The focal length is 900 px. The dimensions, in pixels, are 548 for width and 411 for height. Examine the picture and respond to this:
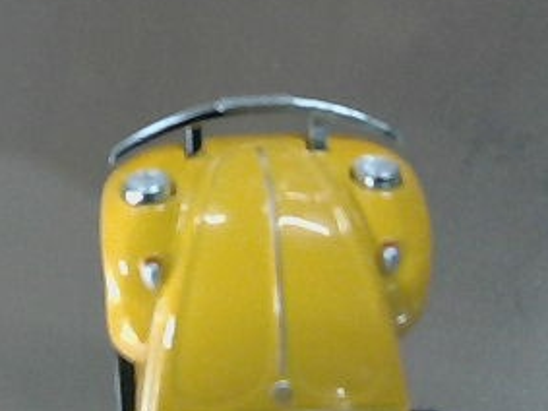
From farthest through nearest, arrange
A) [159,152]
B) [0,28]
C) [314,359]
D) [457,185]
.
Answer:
[457,185]
[0,28]
[159,152]
[314,359]

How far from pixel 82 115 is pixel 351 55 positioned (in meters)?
0.06

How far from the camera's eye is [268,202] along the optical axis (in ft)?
0.44

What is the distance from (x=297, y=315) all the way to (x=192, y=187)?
26 mm

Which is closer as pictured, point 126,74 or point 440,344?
point 126,74

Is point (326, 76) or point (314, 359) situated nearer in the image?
point (314, 359)

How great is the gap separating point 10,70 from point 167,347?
96 millimetres

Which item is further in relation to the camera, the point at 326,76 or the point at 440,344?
the point at 440,344

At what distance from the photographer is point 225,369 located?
0.13 m

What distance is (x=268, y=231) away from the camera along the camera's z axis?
0.13 metres

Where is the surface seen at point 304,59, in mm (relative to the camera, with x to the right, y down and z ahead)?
(7, -33, 202)

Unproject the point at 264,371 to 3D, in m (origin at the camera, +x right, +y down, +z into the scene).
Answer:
(-0.001, 0.023, 0.127)

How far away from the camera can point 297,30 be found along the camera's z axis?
0.20 metres

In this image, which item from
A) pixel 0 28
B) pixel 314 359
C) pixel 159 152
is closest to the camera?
pixel 314 359

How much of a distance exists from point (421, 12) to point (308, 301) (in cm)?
9.6

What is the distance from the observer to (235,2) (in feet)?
0.65

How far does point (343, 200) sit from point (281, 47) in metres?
0.07

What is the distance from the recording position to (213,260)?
0.429 feet

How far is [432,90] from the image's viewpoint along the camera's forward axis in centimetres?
20.7

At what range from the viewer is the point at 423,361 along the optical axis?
0.744ft

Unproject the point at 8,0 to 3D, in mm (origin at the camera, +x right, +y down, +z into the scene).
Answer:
(-59, -45, 192)

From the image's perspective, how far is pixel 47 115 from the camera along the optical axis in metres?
0.20

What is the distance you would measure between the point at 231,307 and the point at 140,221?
0.066 ft
